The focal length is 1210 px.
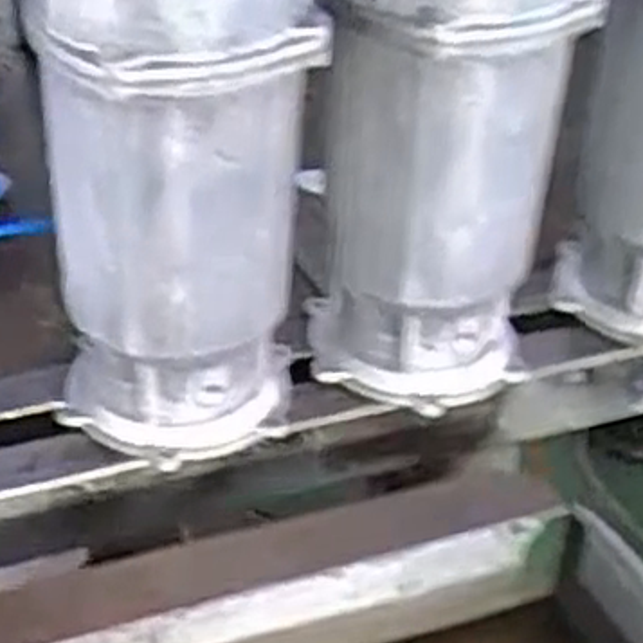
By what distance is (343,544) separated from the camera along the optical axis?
2.080ft

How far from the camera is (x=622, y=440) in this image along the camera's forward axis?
1.922 m

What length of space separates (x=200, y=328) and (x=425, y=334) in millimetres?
153

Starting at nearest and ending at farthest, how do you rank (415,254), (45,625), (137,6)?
(137,6) < (45,625) < (415,254)

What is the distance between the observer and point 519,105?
611mm

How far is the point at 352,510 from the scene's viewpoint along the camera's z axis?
25.72 inches

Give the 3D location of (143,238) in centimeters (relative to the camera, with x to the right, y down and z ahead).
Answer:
(-9.0, -4.2, 60.7)

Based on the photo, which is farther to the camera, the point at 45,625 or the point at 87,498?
the point at 87,498

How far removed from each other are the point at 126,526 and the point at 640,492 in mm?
1397

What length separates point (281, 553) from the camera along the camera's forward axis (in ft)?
2.029

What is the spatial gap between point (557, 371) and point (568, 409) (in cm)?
3.2

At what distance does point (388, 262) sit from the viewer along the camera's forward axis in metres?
0.670

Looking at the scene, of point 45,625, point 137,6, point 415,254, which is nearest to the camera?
point 137,6

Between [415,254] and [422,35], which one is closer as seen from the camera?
[422,35]

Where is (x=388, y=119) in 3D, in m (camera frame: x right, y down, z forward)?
(0.034, -0.104, 0.627)

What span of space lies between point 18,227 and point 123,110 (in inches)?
12.19

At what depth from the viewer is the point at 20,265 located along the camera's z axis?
81.6 cm

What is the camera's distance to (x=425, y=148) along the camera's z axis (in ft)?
2.043

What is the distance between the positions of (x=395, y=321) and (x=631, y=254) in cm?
16.9

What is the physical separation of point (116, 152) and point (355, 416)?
0.227m

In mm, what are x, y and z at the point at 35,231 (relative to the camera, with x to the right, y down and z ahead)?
(-196, -62, 824)

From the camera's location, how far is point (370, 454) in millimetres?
732

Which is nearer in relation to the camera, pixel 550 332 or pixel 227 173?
pixel 227 173
